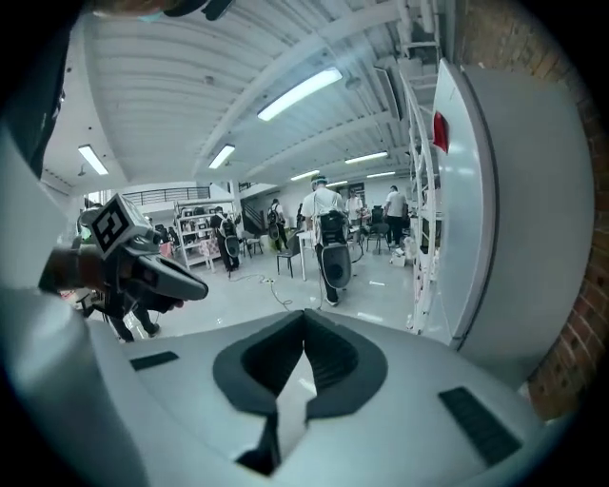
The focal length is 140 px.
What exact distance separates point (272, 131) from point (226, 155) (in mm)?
1058

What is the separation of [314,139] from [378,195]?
9.648 ft

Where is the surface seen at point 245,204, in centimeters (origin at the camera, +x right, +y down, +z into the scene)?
(-204.8, -129.5, 472.3)

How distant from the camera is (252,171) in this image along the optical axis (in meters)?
4.04

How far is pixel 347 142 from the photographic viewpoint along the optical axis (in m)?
3.10

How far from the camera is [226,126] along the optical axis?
71.35 inches

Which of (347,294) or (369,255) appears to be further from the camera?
(369,255)

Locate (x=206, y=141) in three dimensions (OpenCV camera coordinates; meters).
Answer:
(-1.986, -2.053, 2.263)

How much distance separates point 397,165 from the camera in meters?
4.16

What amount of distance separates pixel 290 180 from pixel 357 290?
3.74m

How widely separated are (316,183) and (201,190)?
4.99m

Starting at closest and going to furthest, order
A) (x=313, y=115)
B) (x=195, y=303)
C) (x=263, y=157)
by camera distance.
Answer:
(x=195, y=303) < (x=313, y=115) < (x=263, y=157)

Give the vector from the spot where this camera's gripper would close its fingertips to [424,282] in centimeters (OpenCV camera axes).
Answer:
(80.5, 22.4, 65.6)

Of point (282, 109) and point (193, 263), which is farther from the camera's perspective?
point (193, 263)

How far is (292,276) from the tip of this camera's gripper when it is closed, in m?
2.47

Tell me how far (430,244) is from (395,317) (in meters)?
0.93

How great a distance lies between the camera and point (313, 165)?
14.067 ft

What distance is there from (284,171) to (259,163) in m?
0.83

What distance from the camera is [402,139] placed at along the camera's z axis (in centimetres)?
276.3

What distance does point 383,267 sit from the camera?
237.6 centimetres

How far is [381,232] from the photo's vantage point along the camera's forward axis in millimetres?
3312

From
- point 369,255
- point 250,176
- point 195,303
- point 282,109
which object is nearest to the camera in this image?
point 282,109

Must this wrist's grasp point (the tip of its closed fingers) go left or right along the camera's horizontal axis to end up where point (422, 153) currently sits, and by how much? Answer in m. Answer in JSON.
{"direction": "right", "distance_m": 0.785}

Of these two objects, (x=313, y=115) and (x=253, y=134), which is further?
(x=253, y=134)

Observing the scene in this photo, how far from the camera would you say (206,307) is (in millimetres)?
1703

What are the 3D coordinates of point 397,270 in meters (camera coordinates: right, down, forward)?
(1.593, 0.504, 2.173)

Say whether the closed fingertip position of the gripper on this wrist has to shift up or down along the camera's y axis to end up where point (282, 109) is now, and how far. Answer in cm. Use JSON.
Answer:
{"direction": "up", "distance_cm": 177.2}
